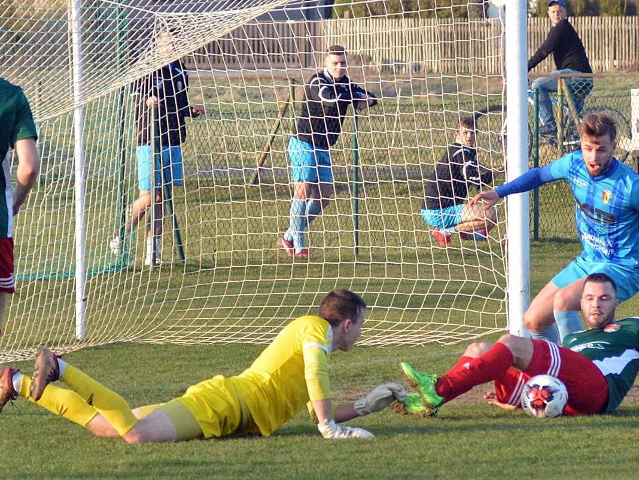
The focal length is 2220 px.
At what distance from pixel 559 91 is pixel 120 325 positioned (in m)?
10.1

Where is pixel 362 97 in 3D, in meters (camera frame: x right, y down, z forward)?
(0.34, -1.12, 17.59)

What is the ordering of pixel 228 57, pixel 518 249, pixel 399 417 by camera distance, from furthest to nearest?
pixel 228 57
pixel 518 249
pixel 399 417

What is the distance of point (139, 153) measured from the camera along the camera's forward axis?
1804 cm

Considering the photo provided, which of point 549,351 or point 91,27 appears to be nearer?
point 549,351

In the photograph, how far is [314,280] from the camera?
19063 mm

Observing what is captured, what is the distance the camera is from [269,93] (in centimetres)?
2427

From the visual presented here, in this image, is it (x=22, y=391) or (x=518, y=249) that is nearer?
(x=22, y=391)

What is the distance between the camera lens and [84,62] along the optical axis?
595 inches

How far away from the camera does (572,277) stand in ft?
37.7

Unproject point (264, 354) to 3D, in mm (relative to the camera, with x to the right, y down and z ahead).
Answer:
(-247, 509, 9884)

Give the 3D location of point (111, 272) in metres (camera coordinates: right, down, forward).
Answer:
(-1.73, 0.27, 18.51)

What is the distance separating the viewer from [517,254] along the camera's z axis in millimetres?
12628

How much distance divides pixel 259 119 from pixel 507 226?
319 inches

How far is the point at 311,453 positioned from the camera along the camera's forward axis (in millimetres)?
9016

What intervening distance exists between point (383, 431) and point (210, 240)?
10461 millimetres

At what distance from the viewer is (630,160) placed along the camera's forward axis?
2828 cm

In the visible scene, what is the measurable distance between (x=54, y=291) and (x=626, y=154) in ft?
39.9

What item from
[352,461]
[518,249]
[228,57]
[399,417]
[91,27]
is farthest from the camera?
[228,57]

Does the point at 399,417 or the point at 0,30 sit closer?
the point at 399,417

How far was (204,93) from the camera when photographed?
67.8 ft

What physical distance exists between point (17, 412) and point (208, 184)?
32.7 feet

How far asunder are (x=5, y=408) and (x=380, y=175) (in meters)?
8.87
